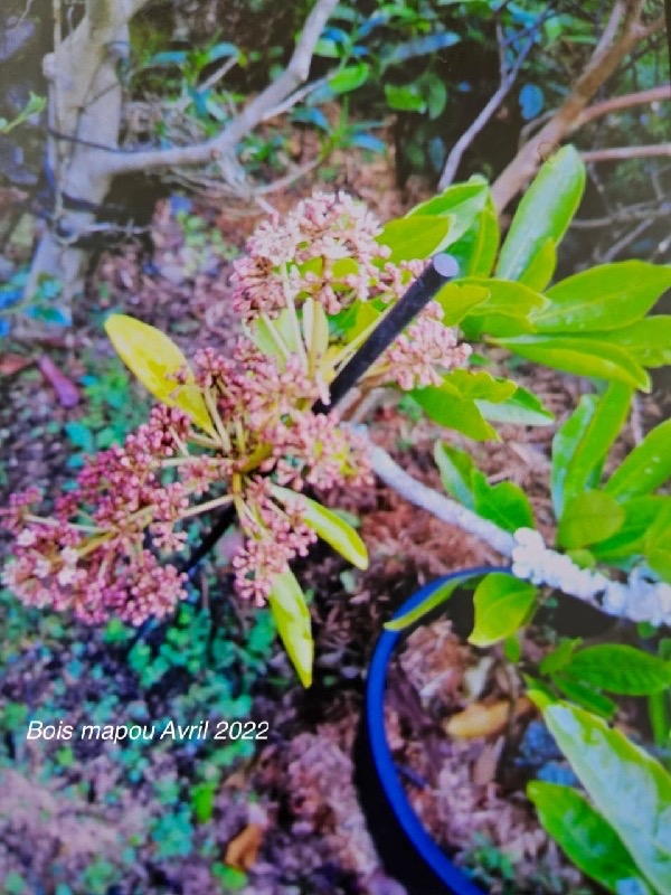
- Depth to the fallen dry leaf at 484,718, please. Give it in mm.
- 859 millimeters
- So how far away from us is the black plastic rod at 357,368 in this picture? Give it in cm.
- 67.8 centimeters
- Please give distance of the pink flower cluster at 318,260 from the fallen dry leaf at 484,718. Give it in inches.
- 13.9 inches
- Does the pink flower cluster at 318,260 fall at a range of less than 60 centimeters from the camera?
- no
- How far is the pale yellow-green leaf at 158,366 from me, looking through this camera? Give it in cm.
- 74.1 centimeters
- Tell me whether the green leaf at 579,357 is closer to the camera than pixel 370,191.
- yes
